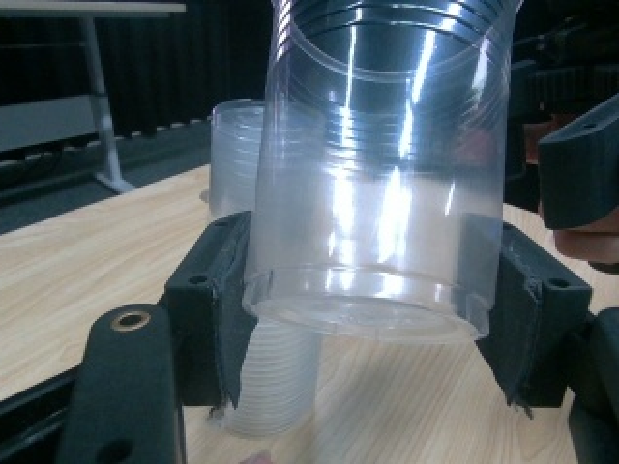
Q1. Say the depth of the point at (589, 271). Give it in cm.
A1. 43.2 cm

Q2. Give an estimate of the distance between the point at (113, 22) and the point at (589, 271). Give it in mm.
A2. 2290 mm

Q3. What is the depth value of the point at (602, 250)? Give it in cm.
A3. 17.8 cm

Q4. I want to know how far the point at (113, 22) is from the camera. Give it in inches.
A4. 80.3 in

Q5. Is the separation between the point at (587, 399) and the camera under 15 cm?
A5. Yes

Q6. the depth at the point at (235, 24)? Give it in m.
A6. 2.230 m

